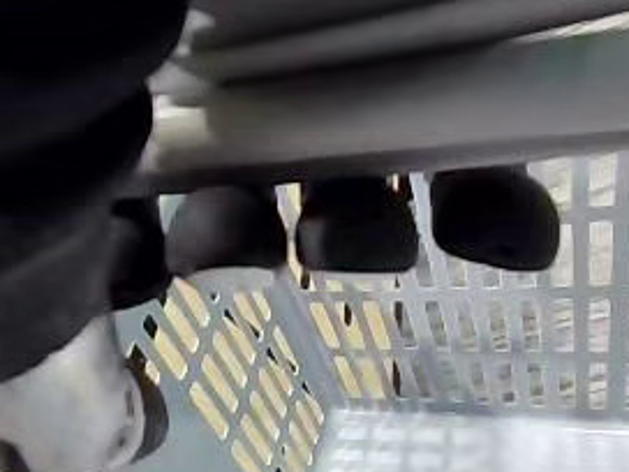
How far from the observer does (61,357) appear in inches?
2.89

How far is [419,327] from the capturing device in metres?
0.338

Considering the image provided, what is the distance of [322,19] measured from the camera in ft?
0.248

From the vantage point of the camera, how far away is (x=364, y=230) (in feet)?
0.367

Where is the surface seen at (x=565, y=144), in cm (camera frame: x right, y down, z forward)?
(2.6, -1.0, 7.9)

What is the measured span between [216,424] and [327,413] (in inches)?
4.17

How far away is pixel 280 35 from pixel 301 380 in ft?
1.001

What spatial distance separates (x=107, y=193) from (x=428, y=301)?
27.6cm

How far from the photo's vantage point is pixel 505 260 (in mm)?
118

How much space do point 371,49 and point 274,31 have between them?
1.1 cm

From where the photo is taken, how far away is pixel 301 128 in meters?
0.083

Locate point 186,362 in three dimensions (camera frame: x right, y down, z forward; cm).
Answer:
(-5.1, 5.1, 27.2)

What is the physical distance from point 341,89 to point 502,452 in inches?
12.17

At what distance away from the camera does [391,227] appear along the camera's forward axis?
0.114 m

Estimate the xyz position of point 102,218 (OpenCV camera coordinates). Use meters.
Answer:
(-0.020, -0.002, 0.064)

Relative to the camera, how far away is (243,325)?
0.319 metres

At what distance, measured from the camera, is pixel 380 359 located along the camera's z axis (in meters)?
0.359

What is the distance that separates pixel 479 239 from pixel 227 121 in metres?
0.051
